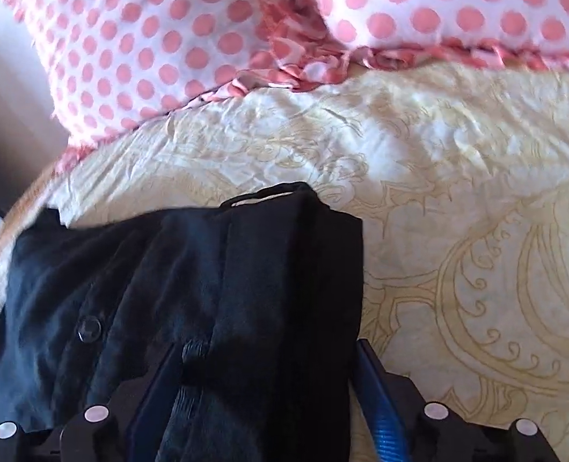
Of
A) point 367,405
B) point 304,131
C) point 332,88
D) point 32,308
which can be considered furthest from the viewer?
point 332,88

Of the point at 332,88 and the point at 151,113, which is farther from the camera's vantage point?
the point at 151,113

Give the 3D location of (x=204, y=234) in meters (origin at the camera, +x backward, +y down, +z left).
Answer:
(-0.157, 0.001, 0.039)

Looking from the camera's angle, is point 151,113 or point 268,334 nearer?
point 268,334

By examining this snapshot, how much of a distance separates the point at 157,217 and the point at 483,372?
0.619 ft

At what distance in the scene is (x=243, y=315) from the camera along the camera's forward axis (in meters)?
0.112

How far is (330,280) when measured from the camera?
0.122m

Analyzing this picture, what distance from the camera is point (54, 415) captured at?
114 mm

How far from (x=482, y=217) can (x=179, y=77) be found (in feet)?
1.172

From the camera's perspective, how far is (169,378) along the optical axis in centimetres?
9.2

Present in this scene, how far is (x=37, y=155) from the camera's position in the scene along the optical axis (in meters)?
0.724

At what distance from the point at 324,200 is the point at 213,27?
27.4 cm

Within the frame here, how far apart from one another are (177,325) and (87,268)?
0.092 m

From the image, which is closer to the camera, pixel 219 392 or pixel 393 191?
pixel 219 392

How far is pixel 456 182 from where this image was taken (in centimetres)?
16.1

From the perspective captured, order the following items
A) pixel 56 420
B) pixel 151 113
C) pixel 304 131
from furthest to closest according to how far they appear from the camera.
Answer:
pixel 151 113, pixel 304 131, pixel 56 420

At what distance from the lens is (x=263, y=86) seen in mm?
332

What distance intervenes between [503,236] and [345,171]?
100 millimetres

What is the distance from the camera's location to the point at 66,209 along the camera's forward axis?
0.348 metres

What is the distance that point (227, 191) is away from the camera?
0.763 ft

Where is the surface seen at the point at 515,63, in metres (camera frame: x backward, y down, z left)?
(-0.224, -0.162, -0.216)

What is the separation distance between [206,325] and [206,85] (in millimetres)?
325

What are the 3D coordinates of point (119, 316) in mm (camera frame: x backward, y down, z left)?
(-142, 40, 80)
